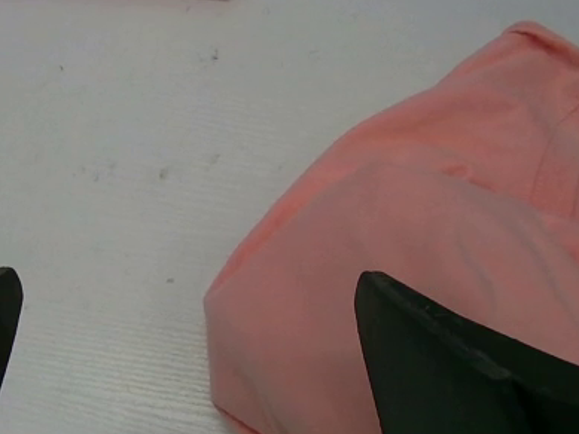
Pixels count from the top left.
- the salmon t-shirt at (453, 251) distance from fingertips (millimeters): 97
